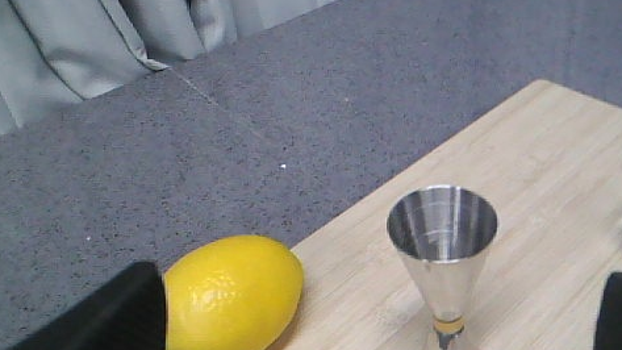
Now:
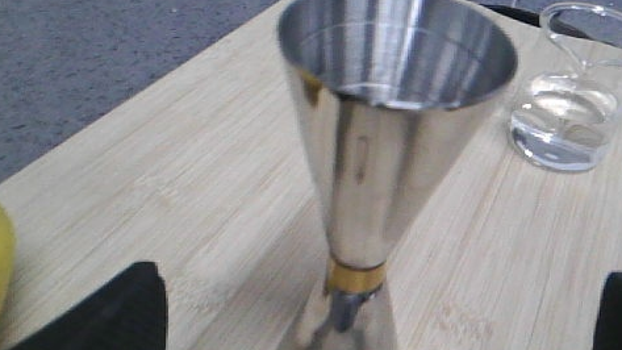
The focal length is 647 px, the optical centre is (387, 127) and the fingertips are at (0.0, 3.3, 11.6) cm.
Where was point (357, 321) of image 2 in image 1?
[449, 348]
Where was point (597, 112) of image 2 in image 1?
out of view
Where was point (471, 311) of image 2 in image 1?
out of view
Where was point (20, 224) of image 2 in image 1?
[309, 265]
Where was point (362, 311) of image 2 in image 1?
[451, 343]
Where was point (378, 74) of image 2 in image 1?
[442, 226]
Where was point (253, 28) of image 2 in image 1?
[457, 141]
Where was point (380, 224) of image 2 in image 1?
[451, 302]
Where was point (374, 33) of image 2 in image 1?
[438, 207]
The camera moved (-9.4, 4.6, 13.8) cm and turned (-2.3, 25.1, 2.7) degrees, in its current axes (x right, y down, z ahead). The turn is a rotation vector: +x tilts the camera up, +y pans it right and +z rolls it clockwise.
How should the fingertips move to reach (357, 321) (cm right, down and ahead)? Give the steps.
Match in image 1: (449, 348)
Lens distortion: small
Without the rotation = (449, 348) rotated by (2.3, -25.1, -2.7) degrees = (168, 333)
Disparity in x = 168 - 357 = -189 px
Pixels from centre = 168 - 387 = -219 px
Depth = (focal length · move right - pixels from centre · move ahead) / disparity = (647 · (-9.4) - (-219) · 13.8) / (-189) = (-6081.8 - (-3022.2)) / (-189) = -3059.6 / (-189) = 16.2 cm
Right of the camera = (x - centre x) · depth / focal length = (357 - 387) · 16.2 / 647 = -0.8 cm
Down from the camera = (y - centre y) · depth / focal length = (321 - 127) · 16.2 / 647 = 4.9 cm
Offset = (right, down, depth) - fingertips = (-0.8, 4.9, 16.2) - (0.0, 3.3, 11.6) = (-0.8, 1.6, 4.6) cm
Would the fingertips close on that exact spot? no
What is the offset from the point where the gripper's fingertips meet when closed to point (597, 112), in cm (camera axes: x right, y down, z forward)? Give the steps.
Match in image 1: out of view, so can't triangulate
Depth by eye ≈ 27.8 cm
Right of the camera = (x - centre x) · depth / focal length = (597 - 387) · 27.8 / 647 = 9.0 cm
Down from the camera = (y - centre y) · depth / focal length = (112 - 127) · 27.8 / 647 = -0.6 cm
Offset = (right, down, depth) - fingertips = (9.0, -0.6, 27.8) - (0.0, 3.3, 11.6) = (9.0, -3.9, 16.2) cm
Would the fingertips close on that exact spot? no
